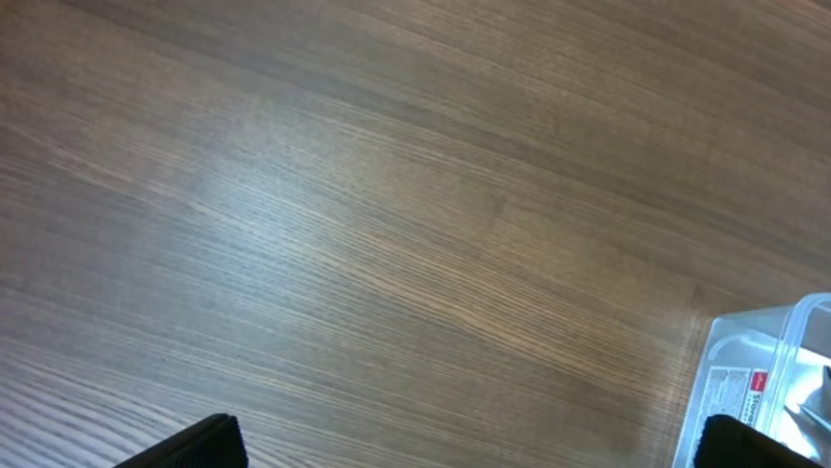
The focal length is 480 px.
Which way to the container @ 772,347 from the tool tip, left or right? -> right
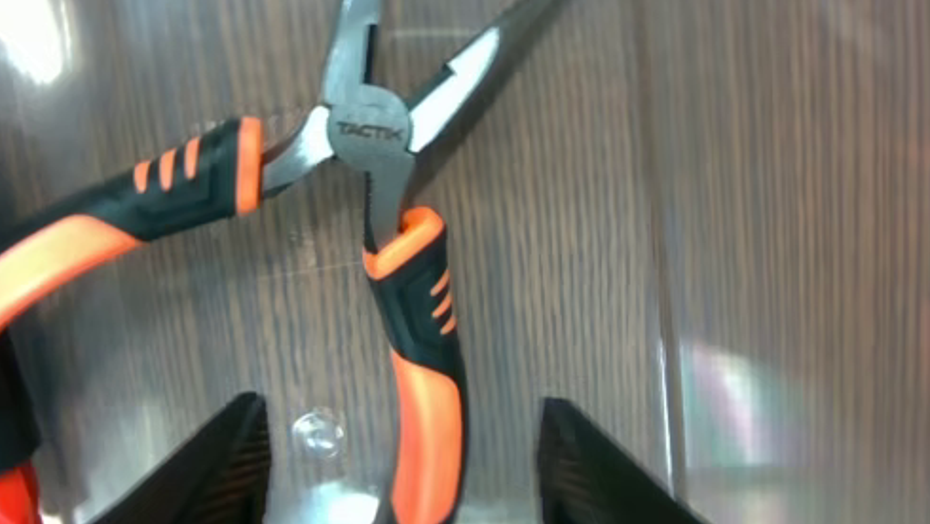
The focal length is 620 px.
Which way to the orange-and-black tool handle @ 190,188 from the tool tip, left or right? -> left
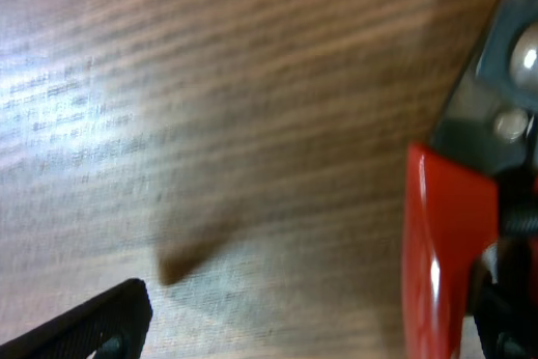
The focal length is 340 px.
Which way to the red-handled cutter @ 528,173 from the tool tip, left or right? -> right
